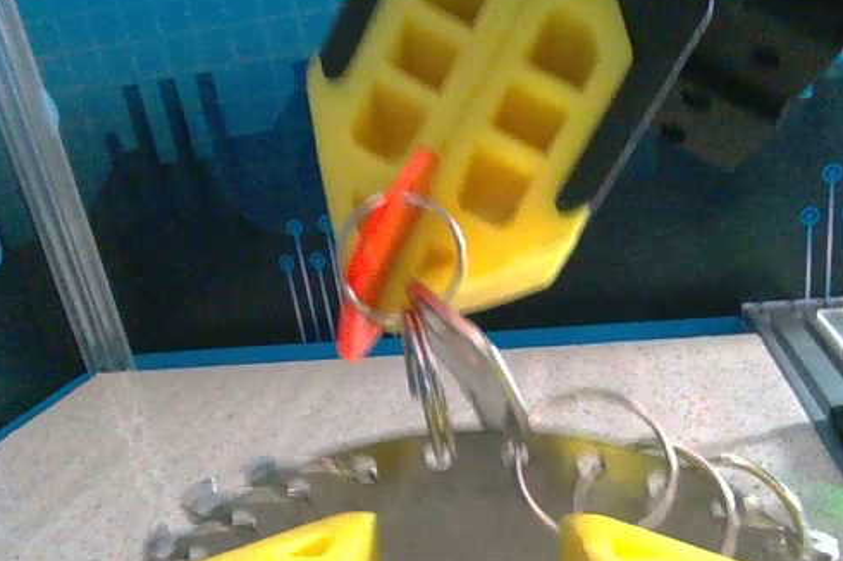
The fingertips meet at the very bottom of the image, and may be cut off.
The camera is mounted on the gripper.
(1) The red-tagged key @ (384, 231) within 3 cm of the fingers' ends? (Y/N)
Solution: N
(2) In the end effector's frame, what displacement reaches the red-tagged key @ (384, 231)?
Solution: left 1.3 cm; up 3.6 cm; forward 2.9 cm
